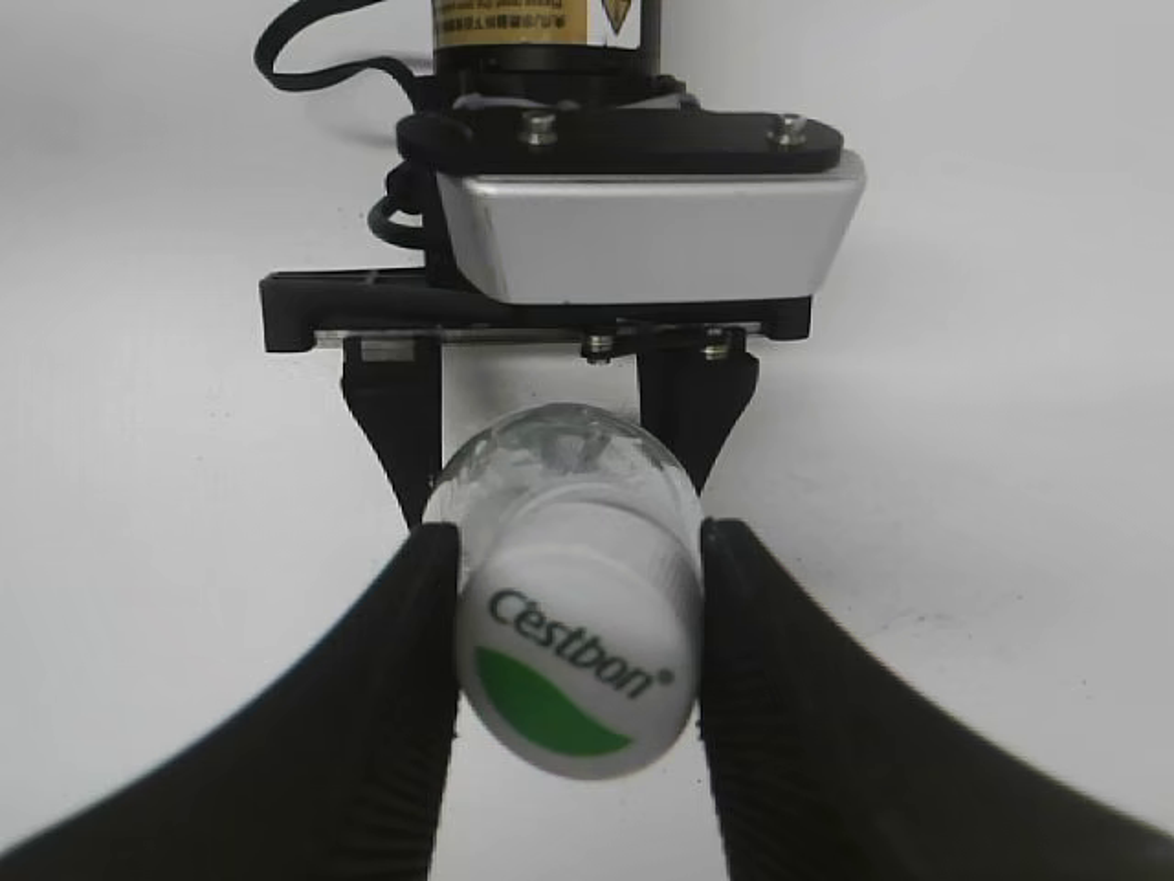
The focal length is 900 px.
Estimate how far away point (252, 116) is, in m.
0.29
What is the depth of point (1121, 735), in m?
0.30
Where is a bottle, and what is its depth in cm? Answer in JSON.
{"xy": [576, 512], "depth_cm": 10.9}
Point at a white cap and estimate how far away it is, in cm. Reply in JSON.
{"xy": [580, 610], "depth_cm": 10.0}
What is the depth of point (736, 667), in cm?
9.6
